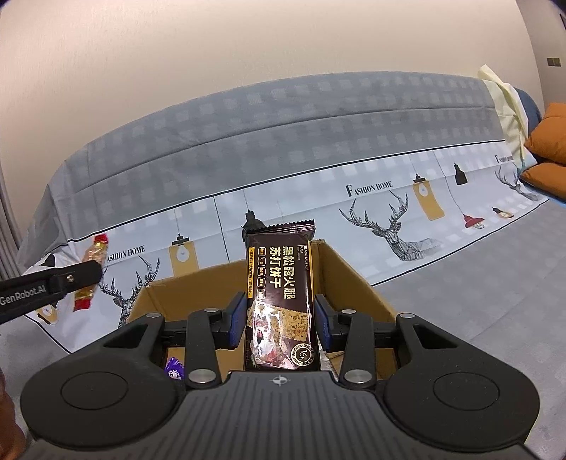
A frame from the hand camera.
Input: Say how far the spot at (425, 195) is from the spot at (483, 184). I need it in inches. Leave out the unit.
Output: 10.6
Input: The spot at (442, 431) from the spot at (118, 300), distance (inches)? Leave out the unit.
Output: 25.3
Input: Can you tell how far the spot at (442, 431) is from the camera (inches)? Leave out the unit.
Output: 1.3
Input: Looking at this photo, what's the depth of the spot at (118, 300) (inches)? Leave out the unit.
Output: 20.4
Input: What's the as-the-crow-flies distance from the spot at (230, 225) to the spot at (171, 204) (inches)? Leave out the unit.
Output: 6.1
